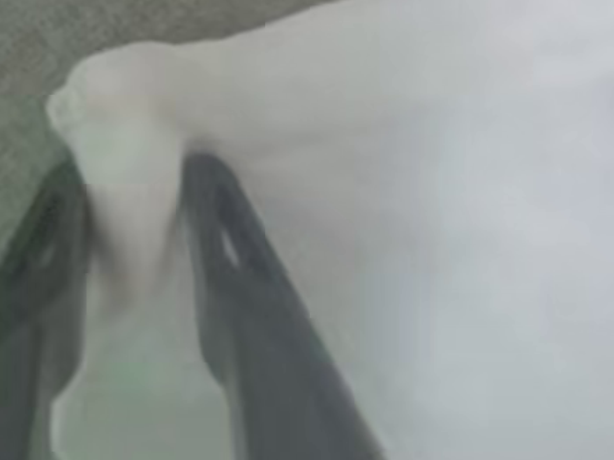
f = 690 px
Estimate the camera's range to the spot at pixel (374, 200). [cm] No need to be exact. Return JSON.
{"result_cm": 11}

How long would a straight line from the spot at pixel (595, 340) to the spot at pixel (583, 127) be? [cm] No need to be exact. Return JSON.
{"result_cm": 3}

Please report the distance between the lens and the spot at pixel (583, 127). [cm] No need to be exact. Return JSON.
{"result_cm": 11}

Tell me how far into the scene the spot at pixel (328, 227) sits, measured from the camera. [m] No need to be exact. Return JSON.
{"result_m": 0.11}

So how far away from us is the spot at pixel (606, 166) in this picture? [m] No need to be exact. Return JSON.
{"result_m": 0.11}

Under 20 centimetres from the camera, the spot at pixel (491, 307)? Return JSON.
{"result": true}

